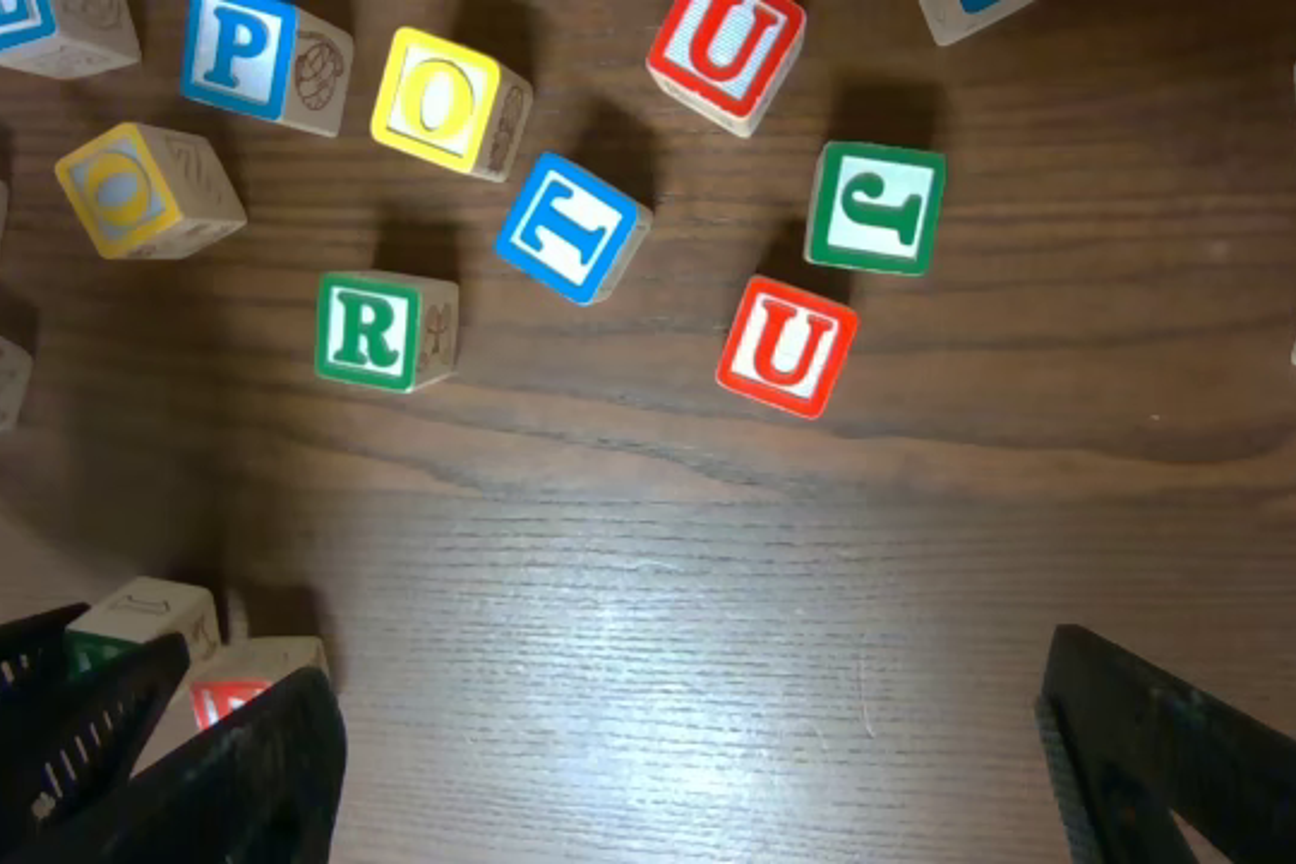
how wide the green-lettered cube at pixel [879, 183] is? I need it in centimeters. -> Around 3.1 cm.
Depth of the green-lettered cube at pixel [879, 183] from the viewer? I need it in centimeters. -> Around 19.3 cm.
